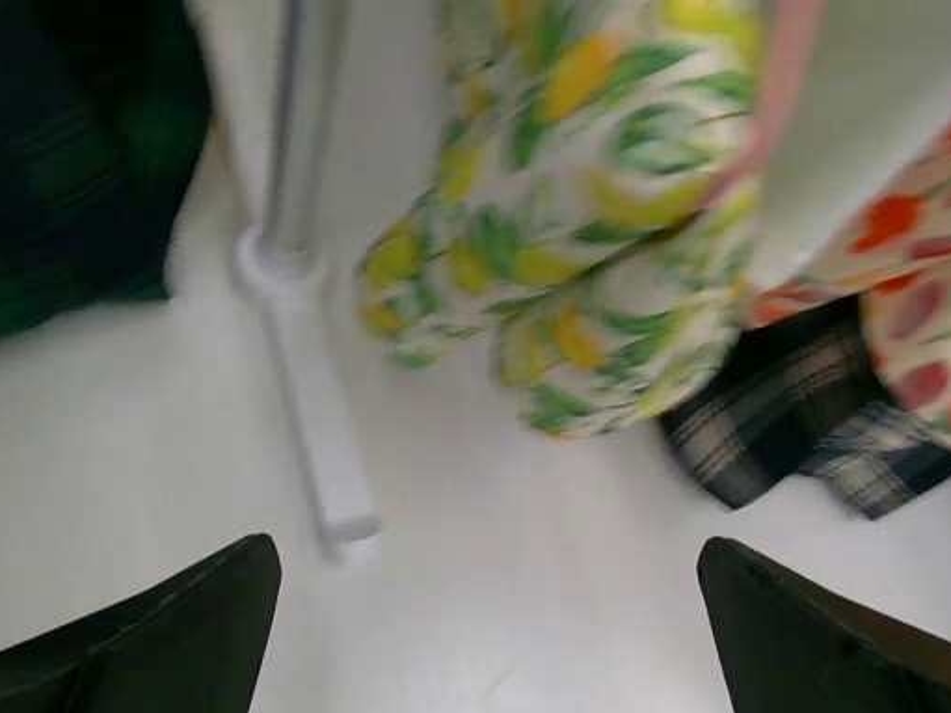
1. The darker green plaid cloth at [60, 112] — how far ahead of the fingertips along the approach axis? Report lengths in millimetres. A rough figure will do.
228mm
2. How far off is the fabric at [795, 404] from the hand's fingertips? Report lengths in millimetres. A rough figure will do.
332mm
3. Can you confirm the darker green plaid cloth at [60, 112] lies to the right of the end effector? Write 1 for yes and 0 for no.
0
